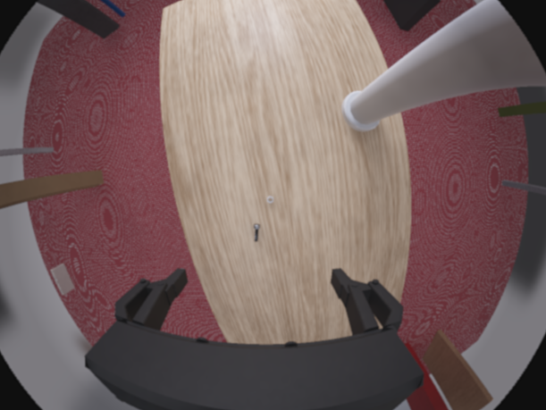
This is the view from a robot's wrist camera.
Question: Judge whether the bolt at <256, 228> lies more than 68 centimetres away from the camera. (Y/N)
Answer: N

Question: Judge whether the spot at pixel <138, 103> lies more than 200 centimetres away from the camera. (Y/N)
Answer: N

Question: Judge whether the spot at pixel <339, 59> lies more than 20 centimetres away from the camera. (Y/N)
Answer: Y

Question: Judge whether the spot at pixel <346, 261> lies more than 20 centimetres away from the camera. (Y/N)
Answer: Y

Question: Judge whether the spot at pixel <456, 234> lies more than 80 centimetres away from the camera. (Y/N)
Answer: Y

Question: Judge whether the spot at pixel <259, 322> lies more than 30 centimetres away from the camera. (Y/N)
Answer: Y

